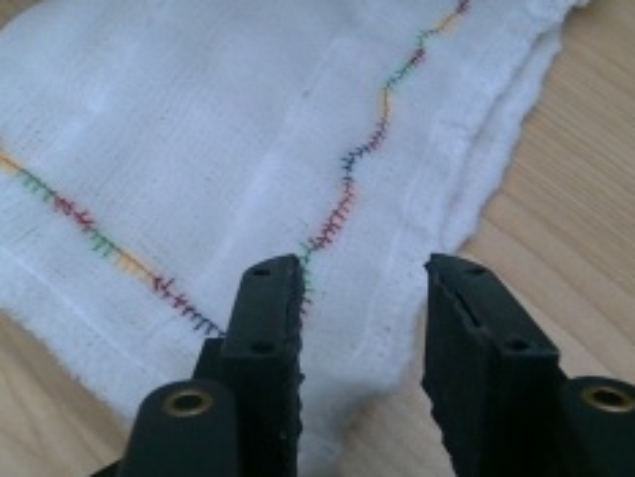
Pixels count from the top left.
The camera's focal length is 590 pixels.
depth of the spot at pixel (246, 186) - 160 mm.
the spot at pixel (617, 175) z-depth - 194 mm.
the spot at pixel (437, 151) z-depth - 181 mm.
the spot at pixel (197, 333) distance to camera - 125 mm.
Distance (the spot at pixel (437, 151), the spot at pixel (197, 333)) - 95 mm.
